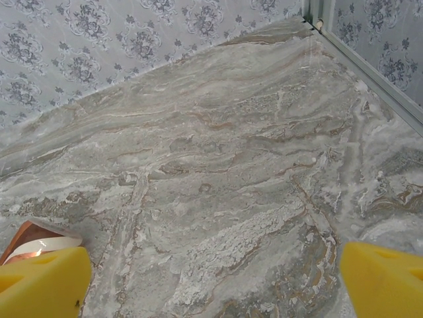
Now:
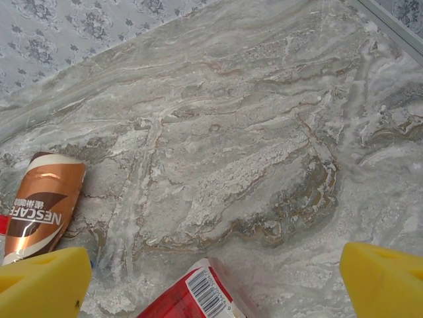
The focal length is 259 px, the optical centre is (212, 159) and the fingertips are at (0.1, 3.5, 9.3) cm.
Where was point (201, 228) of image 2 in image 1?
[190, 308]
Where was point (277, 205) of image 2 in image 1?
[274, 284]
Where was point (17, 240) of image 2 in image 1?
out of view
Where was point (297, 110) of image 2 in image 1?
[291, 172]
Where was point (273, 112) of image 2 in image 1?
[267, 173]
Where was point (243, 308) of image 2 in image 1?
out of view
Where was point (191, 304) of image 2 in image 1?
out of view
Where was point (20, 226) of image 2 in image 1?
out of view
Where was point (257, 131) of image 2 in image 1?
[250, 194]
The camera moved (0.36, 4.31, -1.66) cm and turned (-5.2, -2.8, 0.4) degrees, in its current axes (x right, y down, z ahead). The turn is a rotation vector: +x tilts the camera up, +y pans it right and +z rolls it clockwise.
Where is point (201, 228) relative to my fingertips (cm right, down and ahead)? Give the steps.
Same point in image 1: (190, 308)
Lens distortion: small
Corrected for the turn = (190, 308) rotated by (5.2, 2.8, -0.4) degrees = (204, 278)
Parallax in y = 278 − 228 = 50 px
Pixels from centre = 278 − 159 = 119 px
Depth = (focal length × move down − pixels from centre × move ahead) / parallax = (259 × 4.31 − 119 × (-1.66)) / 50 = (1116.29 − (-197.54)) / 50 = 1313.83 / 50 = 26.3 cm
Right of the camera = (x − centre x) × depth / focal length = (201 − 212) × 26.3 / 259 = -1.1 cm
Down from the camera = (y − centre y) × depth / focal length = (228 − 159) × 26.3 / 259 = 7.0 cm
From the fingertips = (right, down, depth) − fingertips = (-1.1, 7.0, 26.3) − (0.1, 3.5, 9.3) = (-1.2, 3.5, 17.0) cm
Between the fingers? no
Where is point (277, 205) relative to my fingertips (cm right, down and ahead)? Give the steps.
Same point in image 1: (274, 284)
Lens distortion: small
Corrected for the turn = (274, 284) rotated by (5.2, 2.8, -0.4) degrees = (286, 257)
Parallax in y = 257 − 205 = 52 px
Pixels from centre = 257 − 159 = 98 px
Depth = (focal length × move down − pixels from centre × move ahead) / parallax = (259 × 4.31 − 98 × (-1.66)) / 52 = (1116.29 − (-162.68)) / 52 = 1278.97 / 52 = 24.6 cm
Right of the camera = (x − centre x) × depth / focal length = (277 − 212) × 24.6 / 259 = 6.2 cm
Down from the camera = (y − centre y) × depth / focal length = (205 − 159) × 24.6 / 259 = 4.4 cm
From the fingertips = (right, down, depth) − fingertips = (6.2, 4.4, 24.6) − (0.1, 3.5, 9.3) = (6.1, 0.9, 15.3) cm
Between the fingers? no
